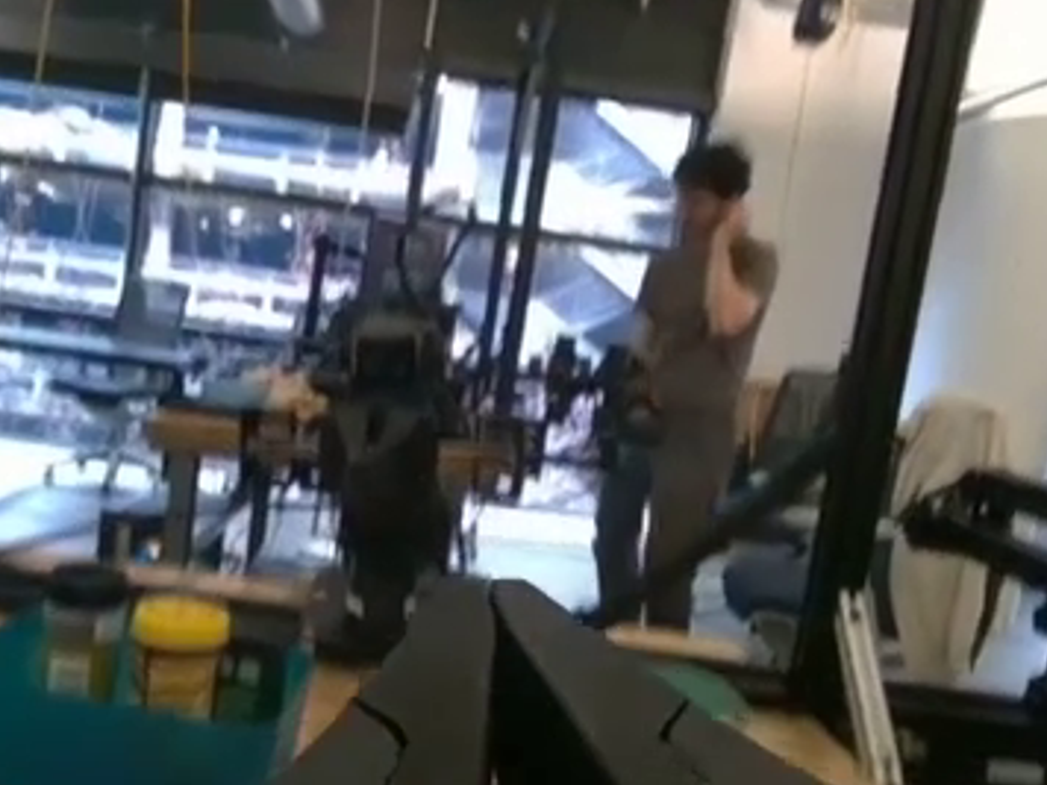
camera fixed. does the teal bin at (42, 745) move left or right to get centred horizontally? right
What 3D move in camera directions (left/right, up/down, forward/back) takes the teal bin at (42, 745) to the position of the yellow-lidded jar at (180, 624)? 7.3 centimeters right; 6.3 centimeters up; 0.4 centimeters back
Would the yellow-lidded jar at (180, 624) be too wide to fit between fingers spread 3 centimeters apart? yes
